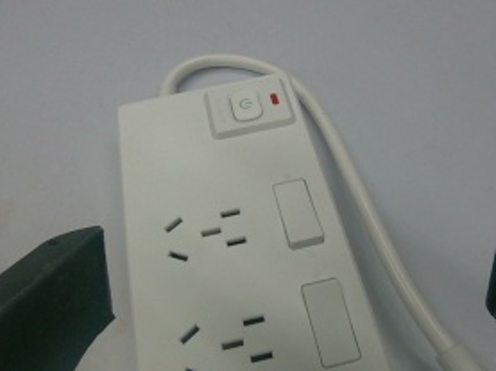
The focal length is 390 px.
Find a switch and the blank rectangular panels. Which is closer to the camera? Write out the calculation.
Switch: at (242, 106), depth ≈ 17.9 cm
Blank rectangular panels: at (298, 212), depth ≈ 15.7 cm
Depths: 15.7 < 17.9
Closer to the camera: blank rectangular panels
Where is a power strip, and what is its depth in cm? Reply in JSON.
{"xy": [240, 296], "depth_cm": 14.4}
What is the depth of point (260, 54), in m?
0.230
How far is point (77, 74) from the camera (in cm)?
23.0
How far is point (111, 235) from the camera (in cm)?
18.3
